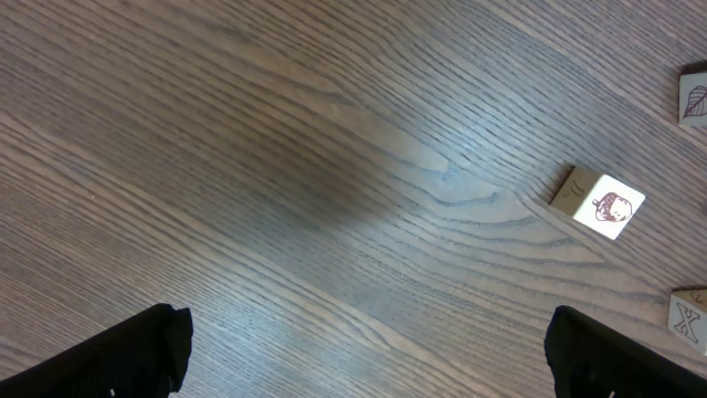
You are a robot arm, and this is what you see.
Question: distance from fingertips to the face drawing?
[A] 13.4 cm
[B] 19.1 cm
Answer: B

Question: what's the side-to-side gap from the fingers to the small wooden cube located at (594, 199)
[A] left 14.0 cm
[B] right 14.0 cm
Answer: B

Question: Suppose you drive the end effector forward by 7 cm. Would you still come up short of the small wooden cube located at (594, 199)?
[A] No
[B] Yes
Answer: B

